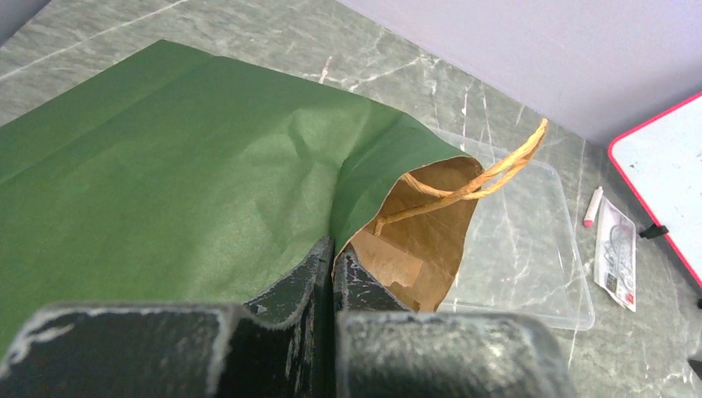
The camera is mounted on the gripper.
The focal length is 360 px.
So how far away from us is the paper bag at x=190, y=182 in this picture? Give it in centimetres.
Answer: 25.4 cm
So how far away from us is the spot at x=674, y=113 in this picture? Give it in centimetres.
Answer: 54.1 cm
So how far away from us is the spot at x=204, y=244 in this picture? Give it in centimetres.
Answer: 23.7 cm
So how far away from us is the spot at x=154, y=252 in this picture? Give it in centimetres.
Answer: 23.2 cm
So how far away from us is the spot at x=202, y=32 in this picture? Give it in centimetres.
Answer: 41.4 cm
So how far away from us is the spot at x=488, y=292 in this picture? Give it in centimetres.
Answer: 42.9 cm
